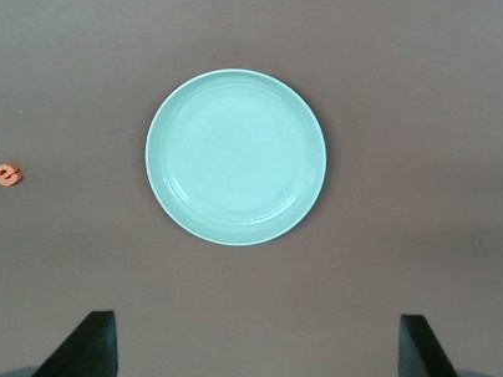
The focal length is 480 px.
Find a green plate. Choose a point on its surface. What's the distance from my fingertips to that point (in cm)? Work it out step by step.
Where the fingertips would meet: pixel (262, 325), depth ≈ 16.4 cm
Green plate: pixel (234, 151), depth ≈ 54.7 cm
Forward = object depth − fingertip depth = 54.7 − 16.4 = 38.3 cm
Right of the fingertips ≈ -5.7 cm
Down from the fingertips ≈ -5.8 cm
Distance = √(forward² + right² + down²) = √(38.3² + (-5.7)² + (-5.8)²) = 39.2 cm
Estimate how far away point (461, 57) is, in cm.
52.6
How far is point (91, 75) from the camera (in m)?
0.542
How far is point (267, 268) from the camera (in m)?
0.579
